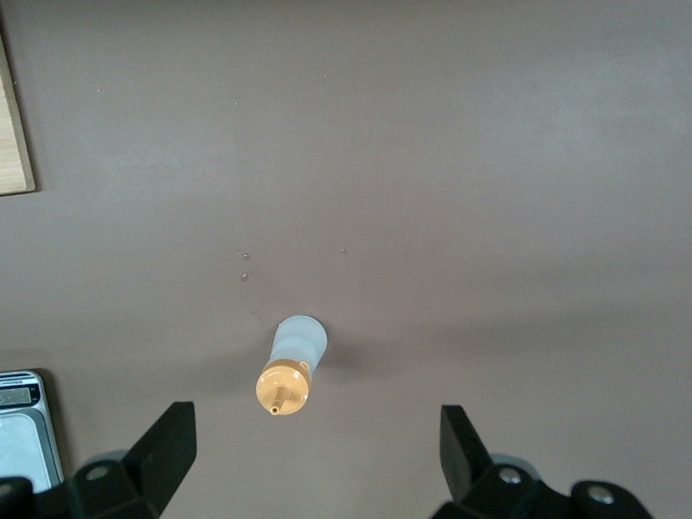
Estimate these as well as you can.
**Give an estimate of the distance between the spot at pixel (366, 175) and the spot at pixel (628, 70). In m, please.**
0.355

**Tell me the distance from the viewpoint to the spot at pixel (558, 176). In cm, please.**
54.1

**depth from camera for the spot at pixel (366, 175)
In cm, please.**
54.3

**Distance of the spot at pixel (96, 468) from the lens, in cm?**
10.6

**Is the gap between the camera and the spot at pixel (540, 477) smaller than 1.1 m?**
yes

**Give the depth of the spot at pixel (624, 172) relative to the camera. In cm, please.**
53.9

